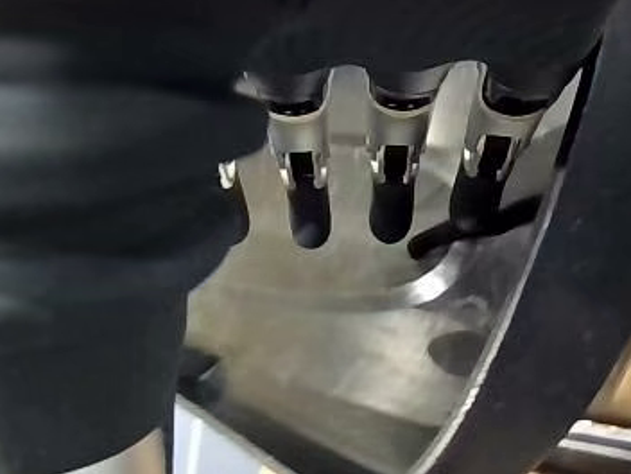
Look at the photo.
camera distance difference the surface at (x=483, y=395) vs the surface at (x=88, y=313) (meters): 0.033
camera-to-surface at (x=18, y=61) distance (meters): 0.049
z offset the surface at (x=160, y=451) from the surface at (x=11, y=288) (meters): 0.021
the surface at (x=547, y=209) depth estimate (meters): 0.092
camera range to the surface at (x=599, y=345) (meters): 0.100
